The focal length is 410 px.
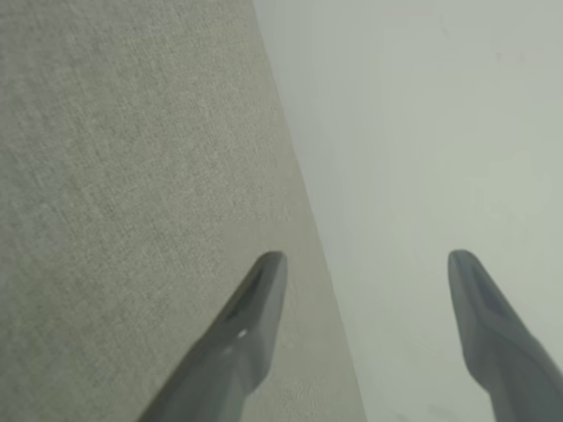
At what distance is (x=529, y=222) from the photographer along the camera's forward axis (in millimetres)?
592

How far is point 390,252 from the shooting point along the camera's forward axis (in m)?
0.690

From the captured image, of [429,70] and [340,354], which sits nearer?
[340,354]

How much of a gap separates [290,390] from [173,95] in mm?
216

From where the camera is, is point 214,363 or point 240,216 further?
point 240,216

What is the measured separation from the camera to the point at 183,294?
8.63 inches

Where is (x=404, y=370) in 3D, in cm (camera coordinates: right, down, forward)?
(24.7, 32.8, 79.9)

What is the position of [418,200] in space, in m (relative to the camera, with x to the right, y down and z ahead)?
(0.216, -0.019, 0.634)

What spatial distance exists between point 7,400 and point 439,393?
2.757 feet

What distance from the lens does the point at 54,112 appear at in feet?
0.567

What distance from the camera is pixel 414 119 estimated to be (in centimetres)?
58.4

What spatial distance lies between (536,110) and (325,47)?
1.011 ft

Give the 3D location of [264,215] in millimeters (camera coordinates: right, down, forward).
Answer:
(-11, 3, 315)

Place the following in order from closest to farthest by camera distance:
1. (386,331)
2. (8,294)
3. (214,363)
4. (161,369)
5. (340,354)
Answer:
1. (214,363)
2. (8,294)
3. (161,369)
4. (340,354)
5. (386,331)

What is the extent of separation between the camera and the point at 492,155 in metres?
0.569

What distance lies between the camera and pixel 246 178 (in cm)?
29.7

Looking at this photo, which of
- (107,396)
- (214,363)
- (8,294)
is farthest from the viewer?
(107,396)

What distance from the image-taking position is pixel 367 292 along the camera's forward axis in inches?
29.05

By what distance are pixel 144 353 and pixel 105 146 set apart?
0.089 metres

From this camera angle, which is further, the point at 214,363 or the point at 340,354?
the point at 340,354

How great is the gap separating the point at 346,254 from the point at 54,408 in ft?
1.937

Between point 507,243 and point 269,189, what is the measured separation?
0.477 meters

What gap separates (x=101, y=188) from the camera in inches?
7.34
